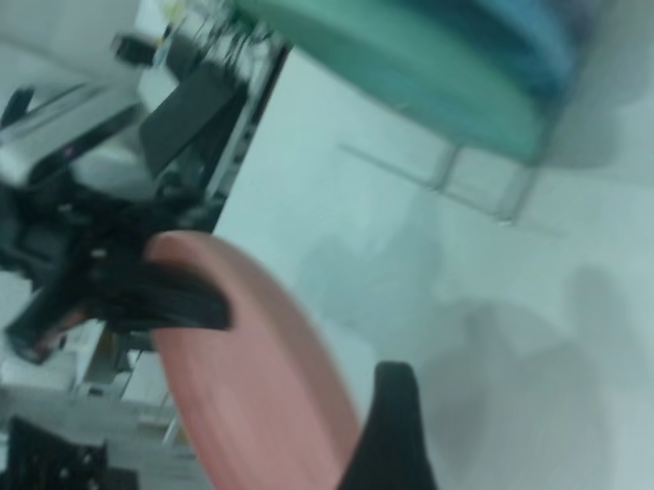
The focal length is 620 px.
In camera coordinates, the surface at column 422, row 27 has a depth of 29.2 cm.
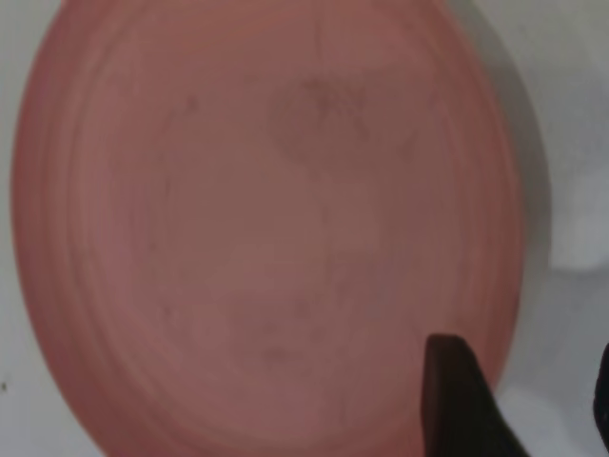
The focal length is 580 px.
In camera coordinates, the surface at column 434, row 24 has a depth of 16.6 cm.
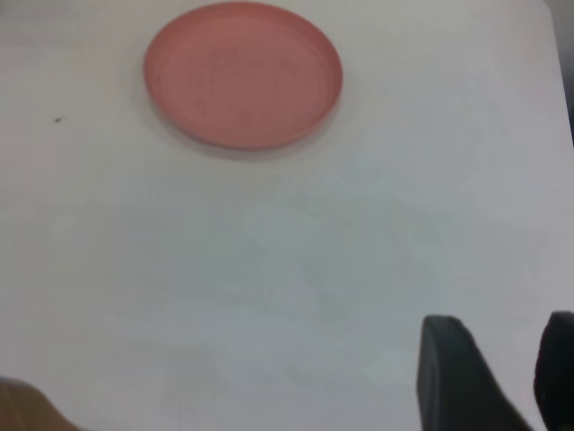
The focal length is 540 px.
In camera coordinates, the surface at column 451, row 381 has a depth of 9.6 cm.
